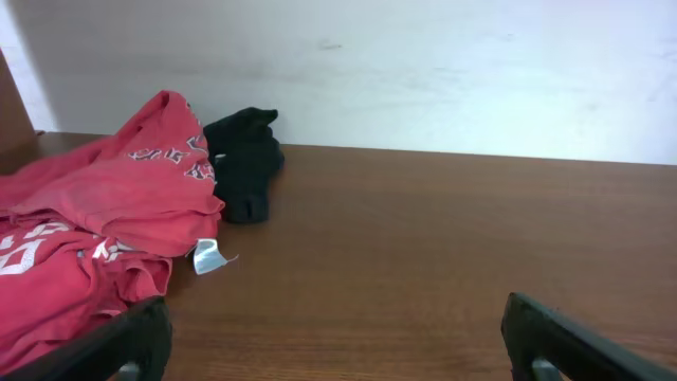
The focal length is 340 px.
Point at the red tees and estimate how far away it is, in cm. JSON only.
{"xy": [95, 222], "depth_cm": 27.3}
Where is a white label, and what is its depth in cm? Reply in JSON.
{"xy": [207, 258], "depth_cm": 34.5}
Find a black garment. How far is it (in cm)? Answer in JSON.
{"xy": [245, 160], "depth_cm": 47.1}
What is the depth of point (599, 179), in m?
0.54
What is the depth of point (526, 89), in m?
0.57
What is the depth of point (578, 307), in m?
0.32
